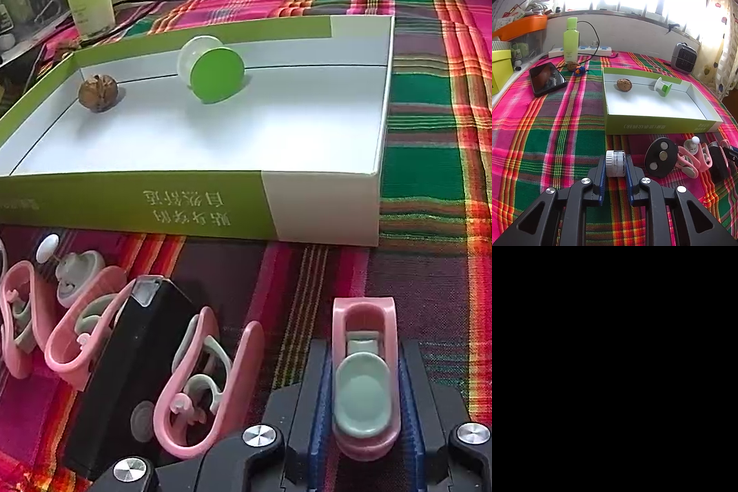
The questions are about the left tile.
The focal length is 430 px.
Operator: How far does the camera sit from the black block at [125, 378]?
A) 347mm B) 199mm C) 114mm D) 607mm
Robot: C)
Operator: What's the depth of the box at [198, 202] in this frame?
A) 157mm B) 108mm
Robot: A)
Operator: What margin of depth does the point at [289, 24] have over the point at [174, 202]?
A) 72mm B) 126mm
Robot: A)
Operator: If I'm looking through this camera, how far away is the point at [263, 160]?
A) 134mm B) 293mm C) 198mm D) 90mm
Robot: C)
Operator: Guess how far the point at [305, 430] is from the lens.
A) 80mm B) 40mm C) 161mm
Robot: A)
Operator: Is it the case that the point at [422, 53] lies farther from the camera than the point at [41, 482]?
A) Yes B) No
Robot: A)
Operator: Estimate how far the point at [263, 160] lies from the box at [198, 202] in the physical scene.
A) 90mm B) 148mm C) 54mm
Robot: C)
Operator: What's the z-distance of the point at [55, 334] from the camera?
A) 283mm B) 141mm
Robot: B)
